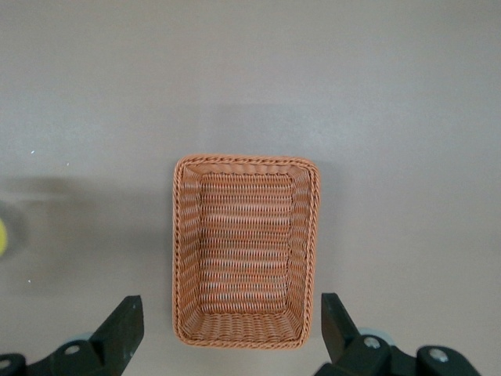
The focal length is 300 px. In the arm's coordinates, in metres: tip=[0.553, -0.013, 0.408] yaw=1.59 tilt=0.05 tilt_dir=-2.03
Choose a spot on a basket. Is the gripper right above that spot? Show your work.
Basket: at (246, 211)
Where the gripper would land: (254, 201)
Error right in the image: about -0.015 m
Error up in the image: about -0.019 m
Image right, in the arm's axes = (cos(yaw), sin(yaw)) = (cos(1.59), sin(1.59)) = (-0.019, 1.000)
Image up, in the arm's axes = (-sin(yaw), cos(yaw)) = (-1.000, -0.019)
Move = error right * image right + error up * image up = -0.015 * (-0.019, 1.000) + (-0.019) * (-1.000, -0.019) = (0.019, -0.015) m
New position = tip + move = (0.553, -0.013) + (0.019, -0.015) = (0.572, -0.028) m
Distance to move = sqrt(0.019^2 + (-0.015)^2) = 0.024 m
Lined up (within 0.02 m)? 0.024 >= 0.02, so no
